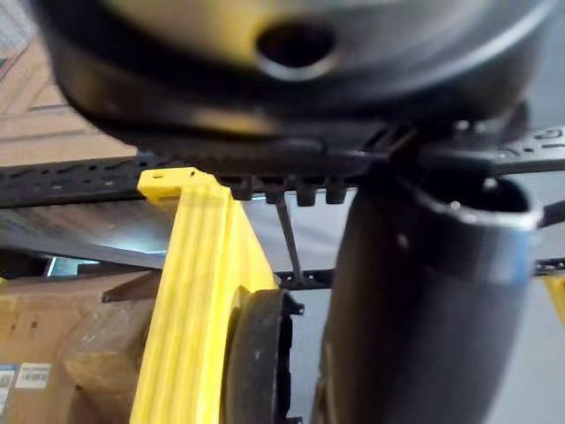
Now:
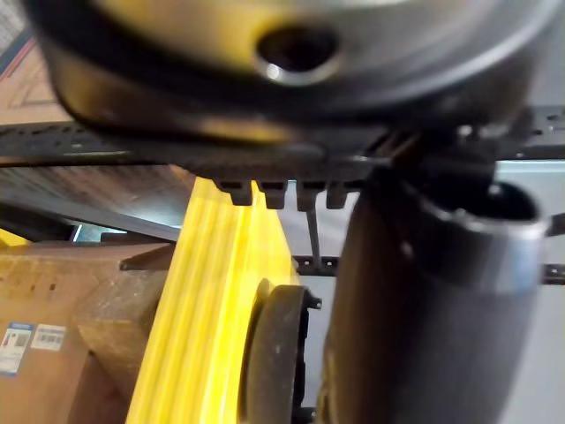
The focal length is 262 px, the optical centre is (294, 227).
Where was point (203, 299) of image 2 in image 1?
[184, 324]
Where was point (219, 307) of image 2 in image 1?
[199, 330]
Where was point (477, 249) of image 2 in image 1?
on the gripper
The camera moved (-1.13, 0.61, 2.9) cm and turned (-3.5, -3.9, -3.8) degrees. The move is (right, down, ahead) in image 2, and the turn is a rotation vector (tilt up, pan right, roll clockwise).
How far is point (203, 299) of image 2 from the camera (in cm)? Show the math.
Same point in image 1: (184, 324)
Lens distortion: small
Without the rotation = (184, 324) rotated by (3.5, 3.9, 3.8) degrees = (201, 297)
Parallax in x = 201 - 203 = -2 px, too small to triangulate
Estimated depth ~ 18.4 cm
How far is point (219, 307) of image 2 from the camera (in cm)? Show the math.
Same point in image 1: (199, 330)
Lens distortion: small
Without the rotation = (199, 330) rotated by (3.5, 3.9, 3.8) degrees = (215, 304)
Parallax in x = 215 - 219 = -4 px, too small to triangulate
Estimated depth ~ 18.1 cm
